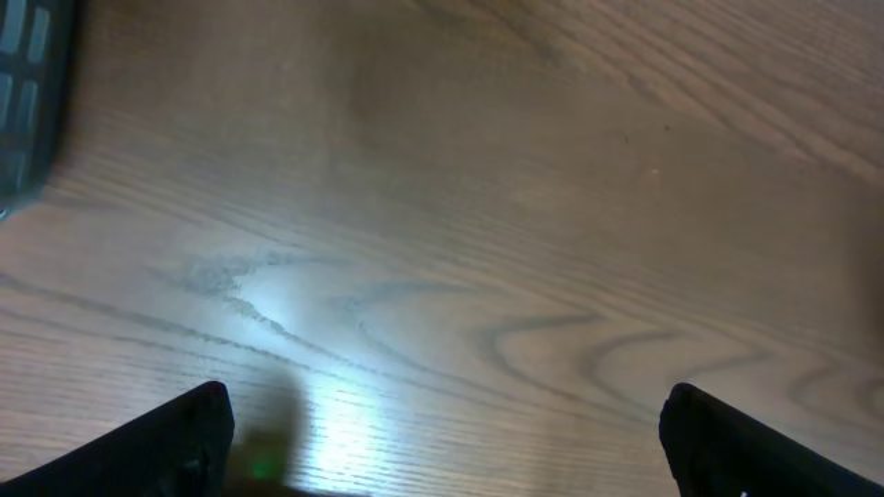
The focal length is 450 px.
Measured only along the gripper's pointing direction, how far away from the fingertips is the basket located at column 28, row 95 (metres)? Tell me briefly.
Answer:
Approximately 0.167 m.
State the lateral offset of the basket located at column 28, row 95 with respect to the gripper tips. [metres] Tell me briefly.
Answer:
0.213 m to the left, approximately.
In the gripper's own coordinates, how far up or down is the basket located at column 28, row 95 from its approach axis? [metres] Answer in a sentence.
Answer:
Shift 0.043 m up.
